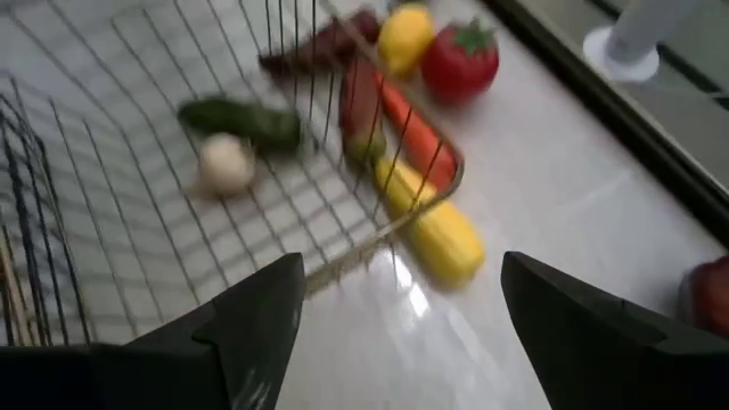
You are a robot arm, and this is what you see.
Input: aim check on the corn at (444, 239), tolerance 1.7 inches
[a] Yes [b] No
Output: [b] No
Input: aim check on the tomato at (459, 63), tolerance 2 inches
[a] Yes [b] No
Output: [b] No
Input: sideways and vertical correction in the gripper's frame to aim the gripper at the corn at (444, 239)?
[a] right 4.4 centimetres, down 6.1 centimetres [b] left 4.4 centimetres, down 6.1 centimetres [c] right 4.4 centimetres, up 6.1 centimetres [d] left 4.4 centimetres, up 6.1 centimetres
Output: [a] right 4.4 centimetres, down 6.1 centimetres
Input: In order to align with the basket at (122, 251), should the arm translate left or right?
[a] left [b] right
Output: [a] left
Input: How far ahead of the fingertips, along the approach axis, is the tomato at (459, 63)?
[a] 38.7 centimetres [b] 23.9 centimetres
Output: [b] 23.9 centimetres
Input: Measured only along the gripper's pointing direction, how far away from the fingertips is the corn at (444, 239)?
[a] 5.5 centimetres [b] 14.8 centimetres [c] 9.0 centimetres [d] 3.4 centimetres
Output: [b] 14.8 centimetres
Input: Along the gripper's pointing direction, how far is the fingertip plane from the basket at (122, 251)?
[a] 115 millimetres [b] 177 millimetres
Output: [b] 177 millimetres
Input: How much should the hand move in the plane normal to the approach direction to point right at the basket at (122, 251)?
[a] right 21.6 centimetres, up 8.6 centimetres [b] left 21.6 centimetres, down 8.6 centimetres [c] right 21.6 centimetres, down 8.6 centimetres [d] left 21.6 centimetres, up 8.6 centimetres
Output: [b] left 21.6 centimetres, down 8.6 centimetres
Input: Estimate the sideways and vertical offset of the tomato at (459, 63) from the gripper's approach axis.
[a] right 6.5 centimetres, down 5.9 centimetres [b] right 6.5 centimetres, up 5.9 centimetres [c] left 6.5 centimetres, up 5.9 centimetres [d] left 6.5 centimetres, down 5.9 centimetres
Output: [b] right 6.5 centimetres, up 5.9 centimetres
